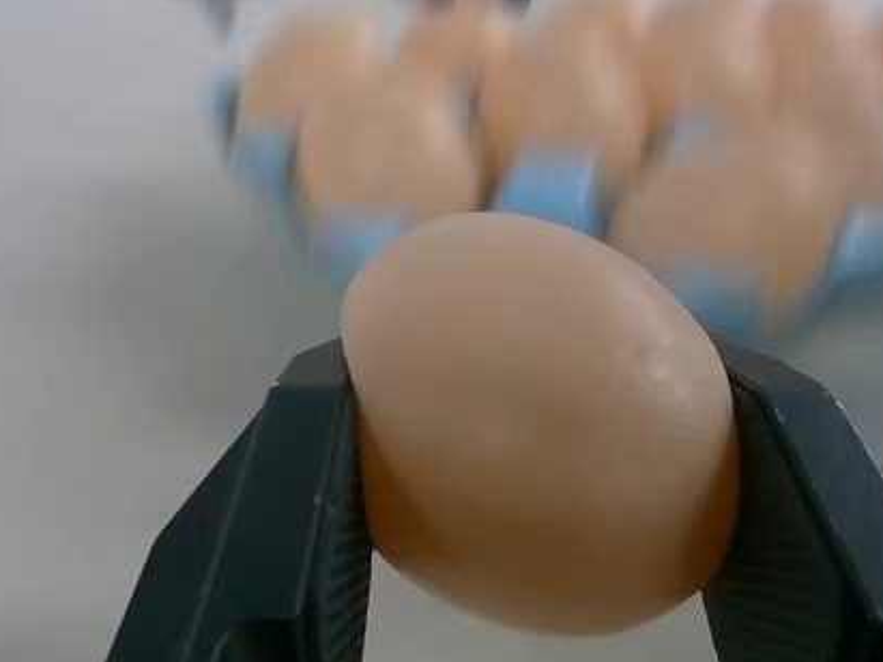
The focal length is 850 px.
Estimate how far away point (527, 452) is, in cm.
7.4
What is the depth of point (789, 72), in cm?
21.8
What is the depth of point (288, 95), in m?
0.197
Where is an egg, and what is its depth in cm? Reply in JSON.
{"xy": [551, 465], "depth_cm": 7.3}
